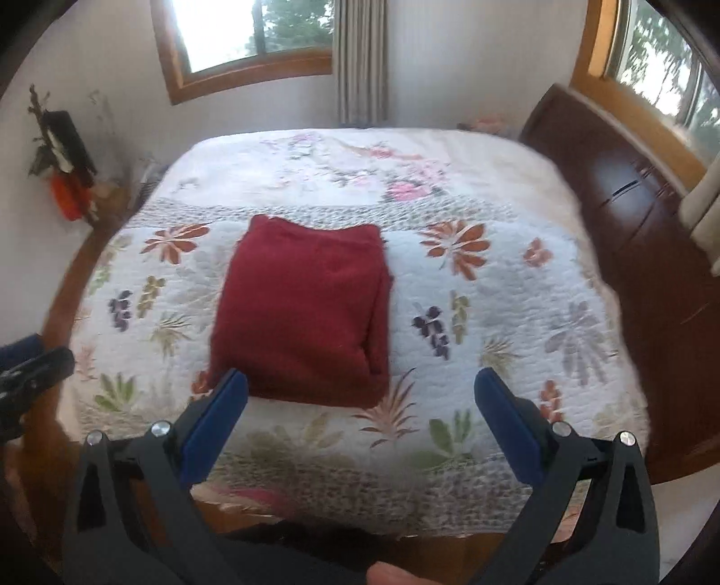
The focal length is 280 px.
Need the farther of pixel [553, 151] and the bed at pixel [495, 315] from the camera. Pixel [553, 151].
Need the farther of pixel [547, 375] and pixel [311, 176] from the camera. Pixel [311, 176].
Need the farther of pixel [457, 514] and pixel [402, 74] from the camera. Pixel [402, 74].
